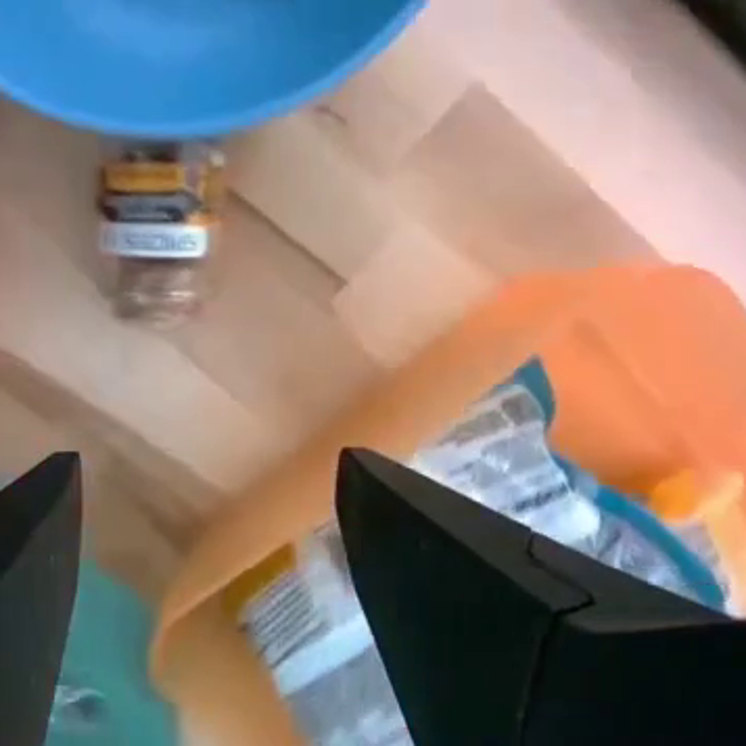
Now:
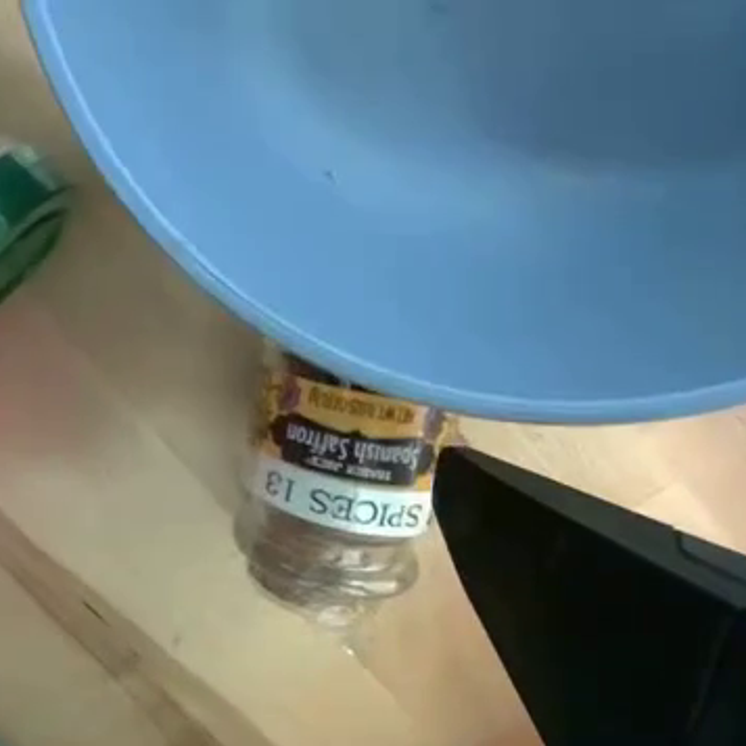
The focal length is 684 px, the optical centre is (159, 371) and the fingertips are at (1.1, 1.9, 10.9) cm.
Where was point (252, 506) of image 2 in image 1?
[103, 261]
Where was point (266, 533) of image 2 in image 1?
[116, 279]
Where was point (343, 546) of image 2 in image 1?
[154, 269]
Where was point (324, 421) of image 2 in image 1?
[122, 187]
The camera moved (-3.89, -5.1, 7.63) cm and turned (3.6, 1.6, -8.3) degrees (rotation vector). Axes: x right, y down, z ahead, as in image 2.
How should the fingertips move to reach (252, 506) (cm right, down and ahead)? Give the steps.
Same point in image 1: (103, 261)
Lens distortion: small
With the camera's turn undone = (103, 261) rotated by (-3.6, -1.6, 8.3) degrees = (98, 296)
Disparity in y = 296 - 506 = -210 px
Pixels from centre = 296 - 371 = -75 px
Depth = (focal length * move down - pixels from centre * move ahead) / disparity = (684 * (-5.1) - (-75) * 7.63) / (-210) = (-3488.4 - (-572.25)) / (-210) = -2916.15 / (-210) = 13.9 cm
Right of the camera = (x - centre x) * depth / focal length = (252 - 159) * 13.9 / 684 = 1.9 cm
Down from the camera = (y - centre y) * depth / focal length = (506 - 371) * 13.9 / 684 = 2.7 cm
Offset = (right, down, depth) - fingertips = (1.9, 2.7, 13.9) - (1.1, 1.9, 10.9) = (0.8, 0.8, 3.0) cm
Is that point where the fingertips would close? no
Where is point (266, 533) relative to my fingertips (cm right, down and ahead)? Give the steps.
Same point in image 1: (116, 279)
Lens distortion: small
With the camera's turn undone = (116, 279) rotated by (-3.6, -1.6, 8.3) degrees = (108, 316)
Disparity in y = 316 - 533 = -217 px
Pixels from centre = 316 - 371 = -55 px
Depth = (focal length * move down - pixels from centre * move ahead) / disparity = (684 * (-5.1) - (-55) * 7.63) / (-217) = (-3488.4 - (-419.65)) / (-217) = -3068.75 / (-217) = 14.1 cm
Right of the camera = (x - centre x) * depth / focal length = (266 - 159) * 14.1 / 684 = 2.2 cm
Down from the camera = (y - centre y) * depth / focal length = (533 - 371) * 14.1 / 684 = 3.3 cm
Offset = (right, down, depth) - fingertips = (2.2, 3.3, 14.1) - (1.1, 1.9, 10.9) = (1.1, 1.4, 3.2) cm
Is that point where the fingertips would close? no
